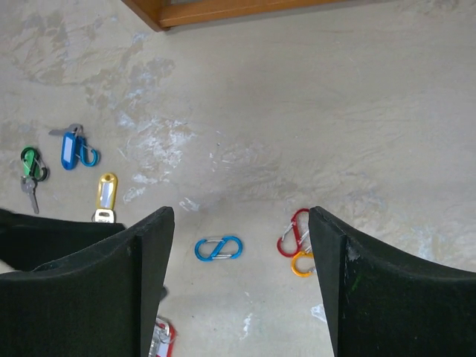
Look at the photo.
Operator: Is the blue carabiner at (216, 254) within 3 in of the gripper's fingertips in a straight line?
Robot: no
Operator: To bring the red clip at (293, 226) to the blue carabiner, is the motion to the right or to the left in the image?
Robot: left
